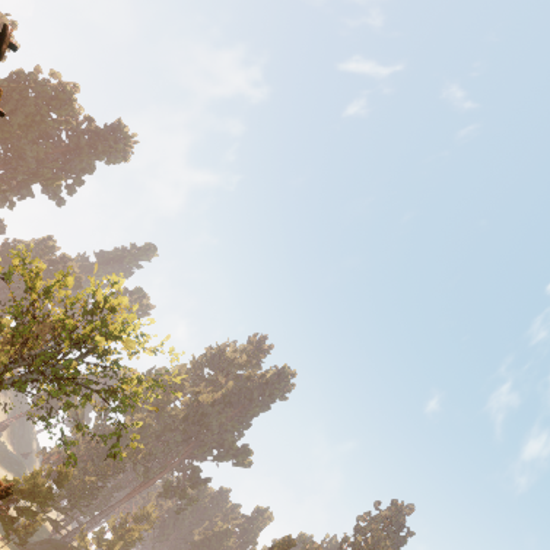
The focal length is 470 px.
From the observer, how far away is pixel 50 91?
268ft

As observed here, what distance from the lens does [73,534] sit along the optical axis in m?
73.3

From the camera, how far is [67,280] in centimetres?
2553

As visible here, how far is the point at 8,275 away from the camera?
88.3 feet

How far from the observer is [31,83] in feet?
262

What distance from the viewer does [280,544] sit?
55.5m

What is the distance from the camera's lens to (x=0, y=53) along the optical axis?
28.6 ft

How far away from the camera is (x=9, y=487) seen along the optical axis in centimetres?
1707
